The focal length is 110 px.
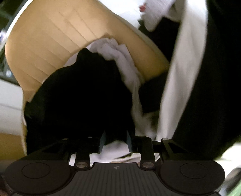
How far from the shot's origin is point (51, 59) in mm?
297

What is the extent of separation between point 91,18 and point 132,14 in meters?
0.912

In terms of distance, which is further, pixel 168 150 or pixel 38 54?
pixel 38 54

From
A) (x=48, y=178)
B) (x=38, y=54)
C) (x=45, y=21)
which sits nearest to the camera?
(x=48, y=178)

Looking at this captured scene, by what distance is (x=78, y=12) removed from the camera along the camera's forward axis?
0.198 metres

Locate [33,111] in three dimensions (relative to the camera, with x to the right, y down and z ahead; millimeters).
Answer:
(-221, 17, 245)

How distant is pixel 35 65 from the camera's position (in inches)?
11.62

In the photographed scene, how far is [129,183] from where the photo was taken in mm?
42

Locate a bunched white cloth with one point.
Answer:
[120, 60]

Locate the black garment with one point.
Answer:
[81,96]

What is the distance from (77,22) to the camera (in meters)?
0.220

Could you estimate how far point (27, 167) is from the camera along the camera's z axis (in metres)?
0.040

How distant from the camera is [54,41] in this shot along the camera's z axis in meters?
0.256

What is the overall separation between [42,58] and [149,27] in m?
0.324

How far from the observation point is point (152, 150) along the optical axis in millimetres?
71

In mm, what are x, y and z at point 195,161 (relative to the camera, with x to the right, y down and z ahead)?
(49, 34, 49)

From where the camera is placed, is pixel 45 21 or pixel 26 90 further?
pixel 26 90

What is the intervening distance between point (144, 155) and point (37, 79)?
42.1 centimetres
